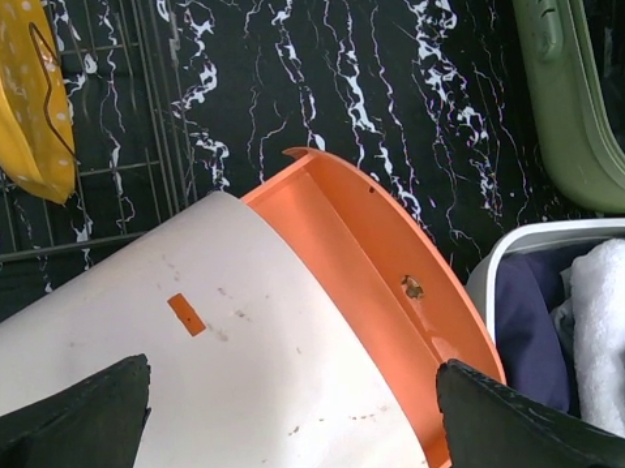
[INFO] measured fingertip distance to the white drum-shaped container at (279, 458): 3in
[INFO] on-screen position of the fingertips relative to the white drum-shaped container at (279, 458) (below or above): above
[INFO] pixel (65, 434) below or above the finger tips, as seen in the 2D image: below
